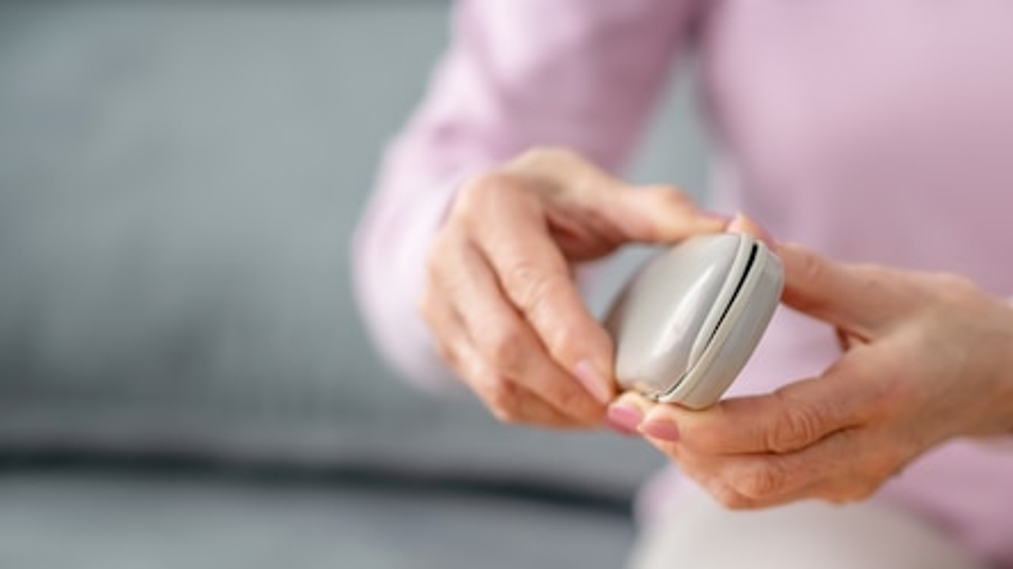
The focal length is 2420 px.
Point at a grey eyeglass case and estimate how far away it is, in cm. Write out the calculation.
Pixel: (694, 318)
Opposite edges: (627, 389), (762, 243)
Size in pixels = √((762 - 627)² + (389 - 243)²) = 199 px
Actual size ≈ 6.8 cm
Distance from the camera = focal length · actual size / size in pixels = 2420 · 6.8 / 199 = 82.7 cm
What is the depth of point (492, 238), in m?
0.920
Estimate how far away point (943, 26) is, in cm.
113.1
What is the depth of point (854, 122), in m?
1.136
